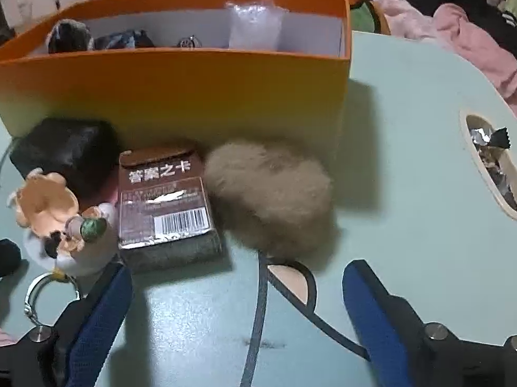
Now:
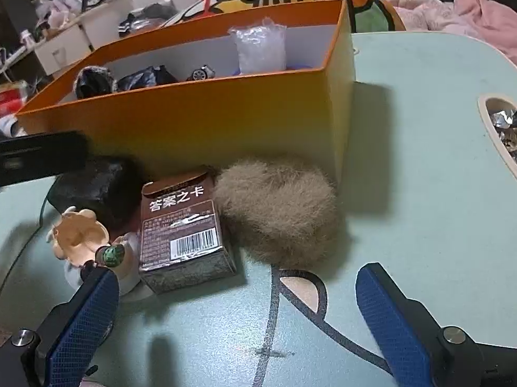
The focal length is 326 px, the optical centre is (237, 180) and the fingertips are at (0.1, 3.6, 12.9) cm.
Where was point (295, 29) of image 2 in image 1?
[296, 14]
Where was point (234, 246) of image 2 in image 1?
[220, 229]
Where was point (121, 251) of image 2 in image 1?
[103, 226]
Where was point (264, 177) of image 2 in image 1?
[261, 159]
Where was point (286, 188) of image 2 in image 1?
[284, 174]
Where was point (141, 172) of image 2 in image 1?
[118, 139]
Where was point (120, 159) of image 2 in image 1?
[96, 123]
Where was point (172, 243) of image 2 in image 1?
[156, 220]
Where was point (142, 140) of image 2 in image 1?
[121, 105]
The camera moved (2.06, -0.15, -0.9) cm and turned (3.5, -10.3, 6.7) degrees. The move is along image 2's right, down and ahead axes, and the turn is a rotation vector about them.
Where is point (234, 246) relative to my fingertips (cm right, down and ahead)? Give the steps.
In image 1: (220, 229)
Lens distortion: small
Corrected for the turn = (220, 229) rotated by (-3.5, 10.3, -6.7) degrees = (286, 248)
Shift in x = 286 − 234 = 52 px
Pixels from centre = 286 − 237 = 49 px
Depth = (focal length × move right − pixels from centre × move ahead) ÷ shift = (326 × 2.06 − 49 × (-0.9)) ÷ 52 = (671.56 − (-44.1)) ÷ 52 = 715.66 ÷ 52 = 13.8 cm
Right of the camera = (x − centre x) × depth ÷ focal length = (234 − 237) × 13.8 ÷ 326 = -0.1 cm
Down from the camera = (y − centre y) × depth ÷ focal length = (246 − 180) × 13.8 ÷ 326 = 2.8 cm
From the fingertips = (right, down, depth) − fingertips = (-0.1, 2.8, 13.8) − (0.1, 3.6, 12.9) = (-0.2, -0.8, 0.9) cm
Between the fingers? maybe
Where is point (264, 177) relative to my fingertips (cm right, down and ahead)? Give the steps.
In image 1: (261, 159)
Lens distortion: small
Corrected for the turn = (261, 159) rotated by (-3.5, 10.3, -6.7) degrees = (320, 172)
Shift in x = 320 − 264 = 56 px
Pixels from centre = 320 − 237 = 83 px
Depth = (focal length × move right − pixels from centre × move ahead) ÷ shift = (326 × 2.06 − 83 × (-0.9)) ÷ 56 = (671.56 − (-74.7)) ÷ 56 = 746.26 ÷ 56 = 13.3 cm
Right of the camera = (x − centre x) × depth ÷ focal length = (264 − 237) × 13.3 ÷ 326 = 1.1 cm
Down from the camera = (y − centre y) × depth ÷ focal length = (177 − 180) × 13.3 ÷ 326 = -0.1 cm
From the fingertips = (right, down, depth) − fingertips = (1.1, -0.1, 13.3) − (0.1, 3.6, 12.9) = (1.0, -3.7, 0.4) cm
Between the fingers? no
